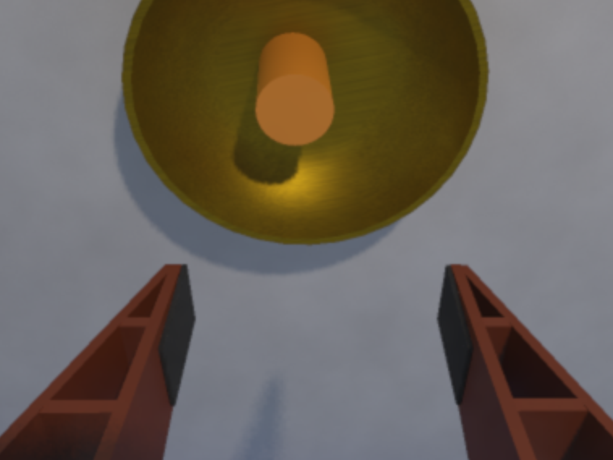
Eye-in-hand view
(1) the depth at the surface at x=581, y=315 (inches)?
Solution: Looks like 12.6 in.
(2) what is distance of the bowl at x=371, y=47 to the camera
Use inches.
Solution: Close to 8.7 in.
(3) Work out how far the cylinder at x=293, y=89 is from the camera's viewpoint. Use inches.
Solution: Its depth is about 7.5 in.
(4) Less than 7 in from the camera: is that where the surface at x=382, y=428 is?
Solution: No.
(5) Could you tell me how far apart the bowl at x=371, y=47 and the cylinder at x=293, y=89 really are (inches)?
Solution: ~1.9 in
